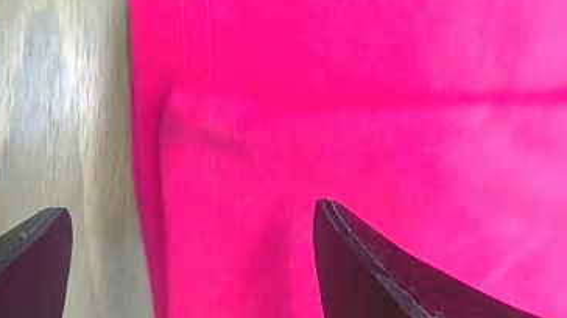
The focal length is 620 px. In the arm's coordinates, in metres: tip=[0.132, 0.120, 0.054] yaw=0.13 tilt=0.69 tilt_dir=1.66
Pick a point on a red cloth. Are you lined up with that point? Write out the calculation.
Red cloth: pixel (432, 21)
Where the gripper would land if lowered straight down: (190, 185)
Gap right in the picture ≈ 0.068 m
Gap up in the picture ≈ 0.046 m
Picture right, in the arm's axes = (cos(yaw), sin(yaw)) = (cos(0.13), sin(0.13)) = (0.992, 0.130)
Picture up, in the arm's axes = (-sin(yaw), cos(yaw)) = (-0.130, 0.992)
Move = gap right * picture right + gap up * picture up = 0.068 * (0.992, 0.130) + 0.046 * (-0.130, 0.992) = (0.061, 0.054) m
Goal = tip + move = (0.132, 0.120) + (0.061, 0.054) = (0.193, 0.174) m
Distance to move = sqrt(0.061^2 + 0.054^2) = 0.081 m
Lined up (within 0.02 m)? 0.081 >= 0.02, so no
